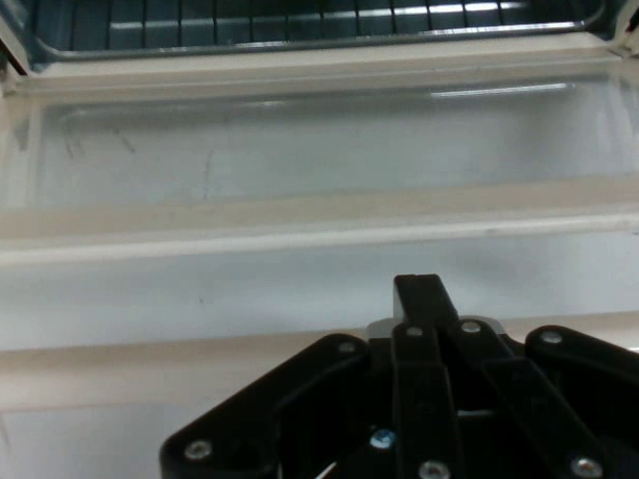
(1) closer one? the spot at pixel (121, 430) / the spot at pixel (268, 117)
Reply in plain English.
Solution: The spot at pixel (121, 430) is the nearer one.
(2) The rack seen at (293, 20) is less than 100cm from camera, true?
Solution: yep
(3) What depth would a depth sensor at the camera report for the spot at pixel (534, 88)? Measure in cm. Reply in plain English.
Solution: It's about 46.3cm away.
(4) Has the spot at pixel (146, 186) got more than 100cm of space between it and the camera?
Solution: nope
